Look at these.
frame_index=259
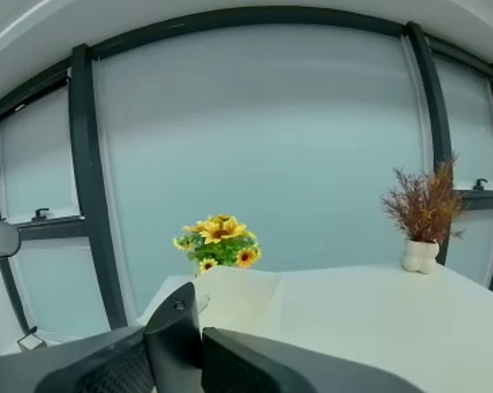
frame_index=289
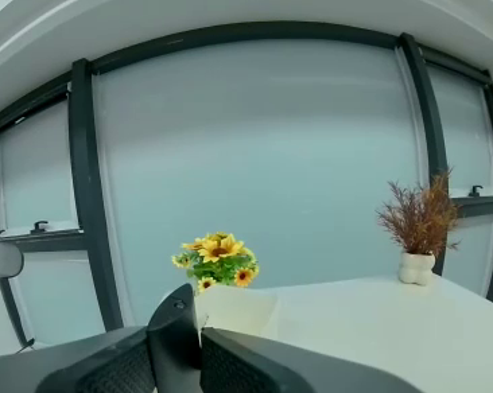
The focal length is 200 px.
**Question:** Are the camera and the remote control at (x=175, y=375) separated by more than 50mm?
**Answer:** Yep

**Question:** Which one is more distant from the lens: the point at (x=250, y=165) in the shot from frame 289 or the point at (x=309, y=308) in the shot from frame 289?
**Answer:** point at (x=250, y=165) in the shot from frame 289

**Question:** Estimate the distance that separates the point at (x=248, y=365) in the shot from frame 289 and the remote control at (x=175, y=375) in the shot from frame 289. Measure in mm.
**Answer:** 50

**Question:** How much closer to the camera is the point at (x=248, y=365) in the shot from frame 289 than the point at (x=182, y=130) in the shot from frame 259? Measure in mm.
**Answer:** 773

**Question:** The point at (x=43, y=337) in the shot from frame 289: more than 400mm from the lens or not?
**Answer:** Yep

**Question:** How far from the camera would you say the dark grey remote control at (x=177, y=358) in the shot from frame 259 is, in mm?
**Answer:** 78

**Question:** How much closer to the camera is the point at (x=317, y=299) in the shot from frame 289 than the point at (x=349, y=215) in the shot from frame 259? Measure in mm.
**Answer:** 446

